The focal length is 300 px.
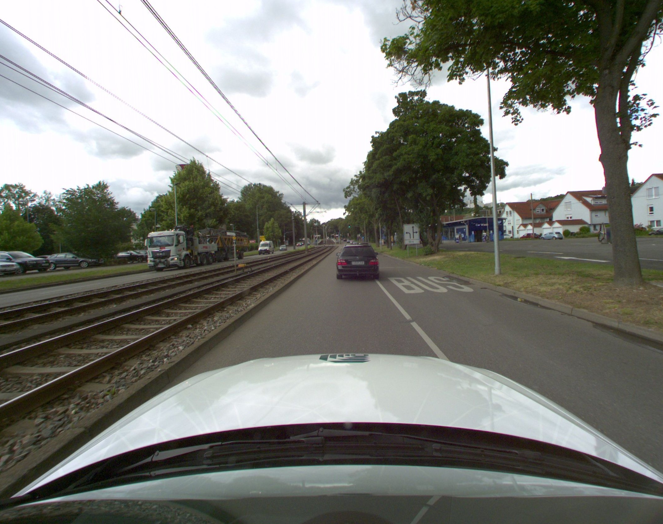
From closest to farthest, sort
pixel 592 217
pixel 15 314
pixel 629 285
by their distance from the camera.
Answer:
pixel 629 285 → pixel 15 314 → pixel 592 217

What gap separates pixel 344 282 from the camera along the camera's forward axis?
38.0ft

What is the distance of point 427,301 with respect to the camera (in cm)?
767

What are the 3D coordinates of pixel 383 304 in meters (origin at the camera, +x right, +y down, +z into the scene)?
(1.30, 1.03, 7.55)

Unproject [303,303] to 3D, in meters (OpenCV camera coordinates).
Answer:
(-0.69, 1.02, 7.72)

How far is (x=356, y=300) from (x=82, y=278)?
19229 mm

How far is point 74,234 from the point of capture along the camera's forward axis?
2790 centimetres

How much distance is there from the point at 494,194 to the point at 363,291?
599 cm

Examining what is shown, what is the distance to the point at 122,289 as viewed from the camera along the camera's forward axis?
11.1 metres

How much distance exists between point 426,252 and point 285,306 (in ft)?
58.1

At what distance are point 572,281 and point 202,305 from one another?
9826 mm

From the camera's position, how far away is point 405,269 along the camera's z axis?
16659 mm

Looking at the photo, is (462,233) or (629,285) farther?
(462,233)

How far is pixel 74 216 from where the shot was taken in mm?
27912

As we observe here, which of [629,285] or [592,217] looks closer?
[629,285]

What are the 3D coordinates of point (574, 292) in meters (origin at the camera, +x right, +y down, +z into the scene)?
(5.56, 0.69, 6.77)

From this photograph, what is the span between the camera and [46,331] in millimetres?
5552

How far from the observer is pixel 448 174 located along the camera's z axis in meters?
20.0

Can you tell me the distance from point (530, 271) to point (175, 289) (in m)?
12.4

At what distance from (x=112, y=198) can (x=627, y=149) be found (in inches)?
1436

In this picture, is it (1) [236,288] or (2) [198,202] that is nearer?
(1) [236,288]

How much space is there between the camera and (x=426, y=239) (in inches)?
908

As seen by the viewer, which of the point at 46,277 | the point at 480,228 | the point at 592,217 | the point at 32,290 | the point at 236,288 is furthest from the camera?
the point at 592,217
